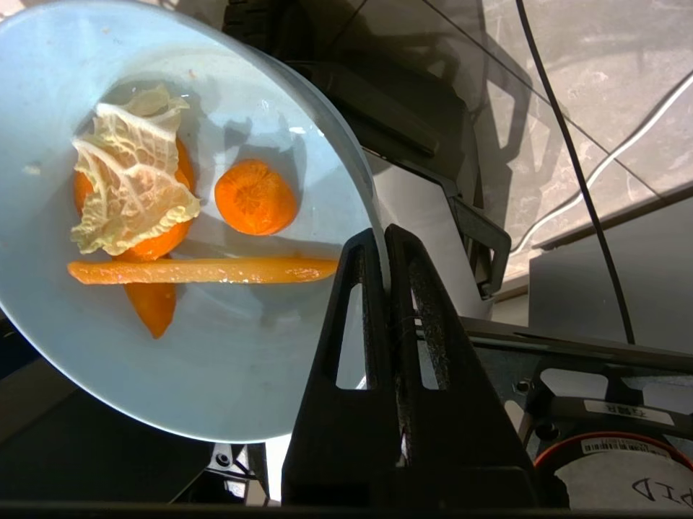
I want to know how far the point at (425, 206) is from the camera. It's 47.8 centimetres away.
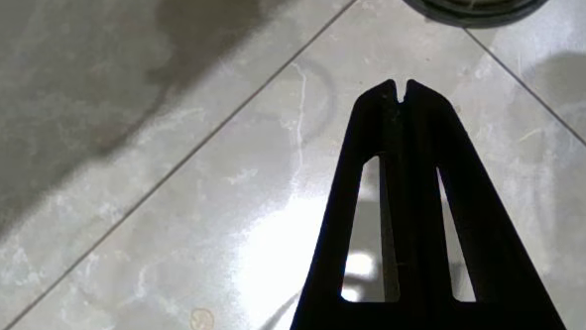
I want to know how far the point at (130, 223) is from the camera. It's 69.7 centimetres away.
